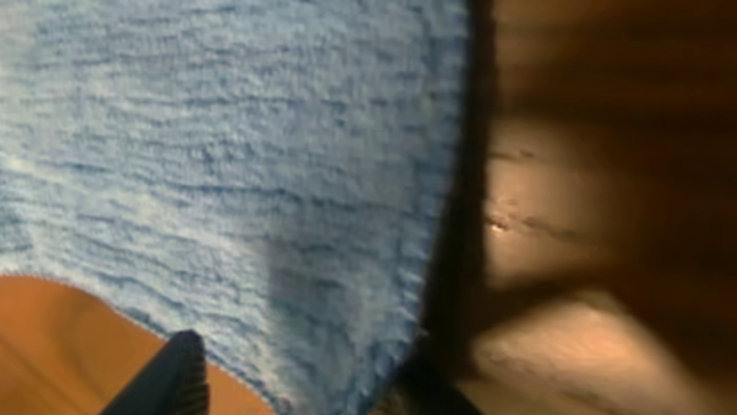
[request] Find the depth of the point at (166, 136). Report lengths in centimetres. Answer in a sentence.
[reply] The distance between the lens and the point at (166, 136) is 9.5 cm.
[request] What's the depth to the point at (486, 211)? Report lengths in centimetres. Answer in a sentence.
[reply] Seen from the camera, the point at (486, 211) lies at a depth of 7.5 cm.
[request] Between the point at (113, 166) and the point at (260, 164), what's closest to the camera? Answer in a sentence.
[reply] Of the two, the point at (113, 166) and the point at (260, 164), the one nearest the camera is the point at (260, 164).
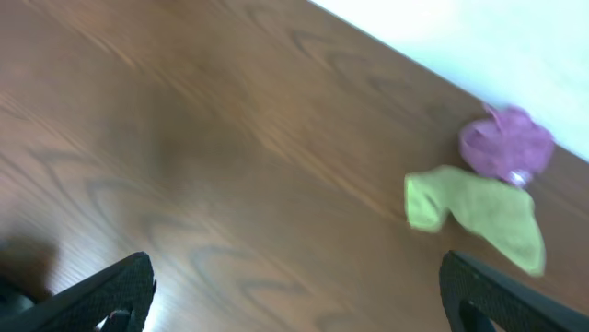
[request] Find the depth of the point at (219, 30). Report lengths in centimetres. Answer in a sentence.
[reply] The distance between the lens and the point at (219, 30) is 61.7 cm.
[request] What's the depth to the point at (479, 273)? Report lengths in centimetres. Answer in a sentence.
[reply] Seen from the camera, the point at (479, 273) lies at a depth of 7.6 cm.
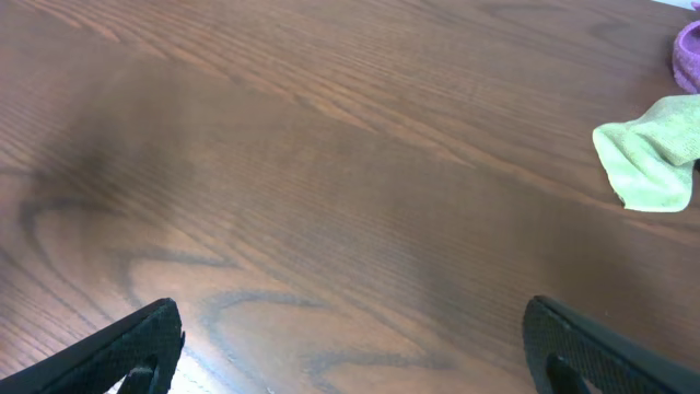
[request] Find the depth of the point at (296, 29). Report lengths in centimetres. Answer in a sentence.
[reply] The distance between the lens and the point at (296, 29) is 44.3 cm.
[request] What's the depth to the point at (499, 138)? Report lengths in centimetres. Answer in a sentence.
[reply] Seen from the camera, the point at (499, 138) lies at a depth of 36.7 cm.
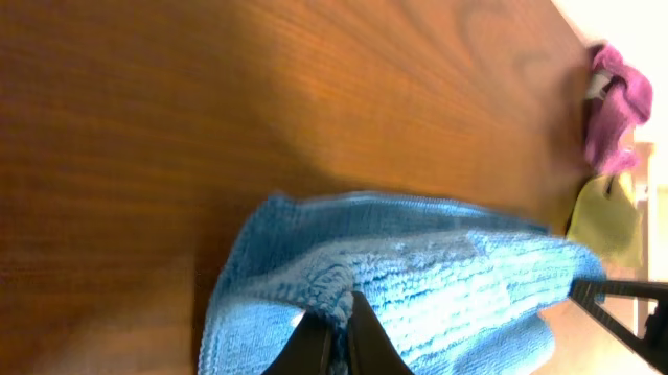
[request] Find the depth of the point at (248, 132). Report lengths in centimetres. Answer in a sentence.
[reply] The distance between the lens and the point at (248, 132) is 12.6 cm.
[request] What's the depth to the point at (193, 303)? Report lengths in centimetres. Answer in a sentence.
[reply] Seen from the camera, the point at (193, 303) lies at a depth of 11.3 cm.
